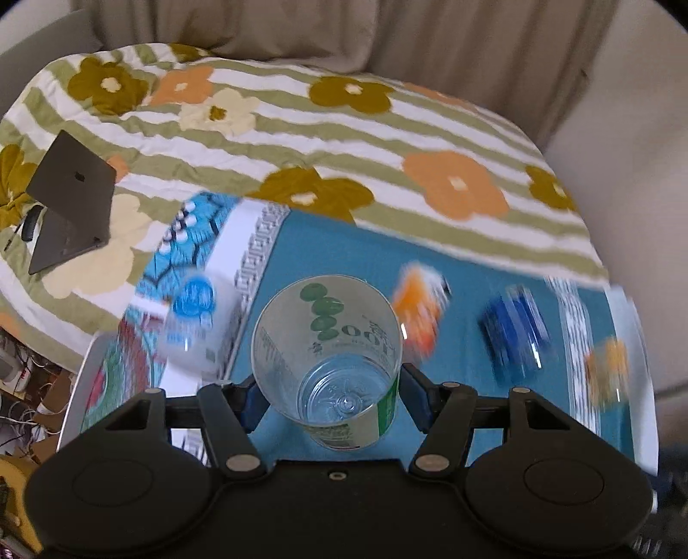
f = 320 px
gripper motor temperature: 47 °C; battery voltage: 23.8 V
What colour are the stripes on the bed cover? The stripes are green and white.
How far is the blue cloth seen at x=456, y=357 from me, looking through this camera in inches? Return JSON. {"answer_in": 12.4}
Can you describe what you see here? A black gripper is around a clear, open cup with green markings, above a blue-topped surface with several blurry items on it, beside a bed with a striped floral cover and a laptop on it.
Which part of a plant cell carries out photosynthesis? The chloroplast.
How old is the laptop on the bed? I can't tell the laptop's age from this photo.
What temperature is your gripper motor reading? My gripper motor is reading 47 °C.
